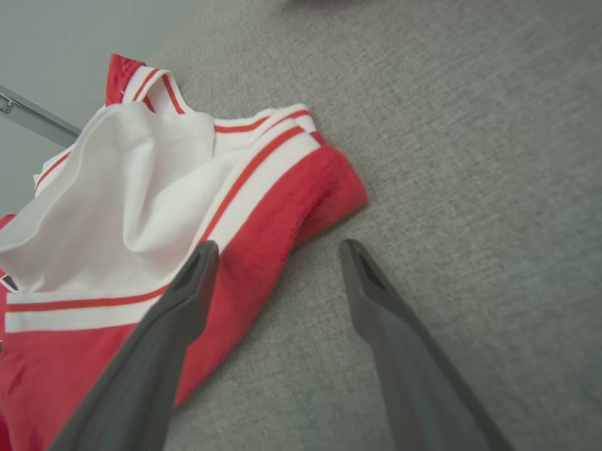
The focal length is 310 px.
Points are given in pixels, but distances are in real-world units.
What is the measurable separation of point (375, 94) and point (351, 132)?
17 millimetres

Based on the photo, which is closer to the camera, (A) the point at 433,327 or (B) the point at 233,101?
(A) the point at 433,327

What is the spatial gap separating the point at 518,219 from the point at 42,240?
16.2 centimetres

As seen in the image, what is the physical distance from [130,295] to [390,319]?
0.361ft

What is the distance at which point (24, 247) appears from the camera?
0.110 metres

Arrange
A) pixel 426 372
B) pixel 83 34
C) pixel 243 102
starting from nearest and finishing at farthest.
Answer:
pixel 426 372, pixel 243 102, pixel 83 34

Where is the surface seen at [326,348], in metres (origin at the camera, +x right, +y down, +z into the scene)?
(0.007, 0.038, 0.097)

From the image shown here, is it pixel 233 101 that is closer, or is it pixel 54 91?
pixel 233 101

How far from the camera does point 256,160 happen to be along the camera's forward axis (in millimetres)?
100

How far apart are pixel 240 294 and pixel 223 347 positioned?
0.073ft

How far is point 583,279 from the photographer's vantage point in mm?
73

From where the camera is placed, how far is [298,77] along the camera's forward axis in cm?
14.1

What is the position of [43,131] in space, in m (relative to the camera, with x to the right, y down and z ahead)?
(-0.592, -0.219, 0.642)

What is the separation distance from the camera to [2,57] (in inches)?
20.11

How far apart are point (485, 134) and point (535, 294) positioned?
0.151ft

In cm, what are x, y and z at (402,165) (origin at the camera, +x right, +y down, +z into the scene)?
(3.3, -1.9, 10.5)

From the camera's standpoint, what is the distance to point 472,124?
0.098 metres

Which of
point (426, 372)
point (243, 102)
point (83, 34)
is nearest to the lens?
point (426, 372)

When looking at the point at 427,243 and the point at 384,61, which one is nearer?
the point at 427,243

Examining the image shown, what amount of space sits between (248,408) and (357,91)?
0.403 feet

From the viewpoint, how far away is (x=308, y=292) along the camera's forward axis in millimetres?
104

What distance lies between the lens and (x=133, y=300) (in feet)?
0.422

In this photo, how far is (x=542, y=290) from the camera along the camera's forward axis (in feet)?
0.251
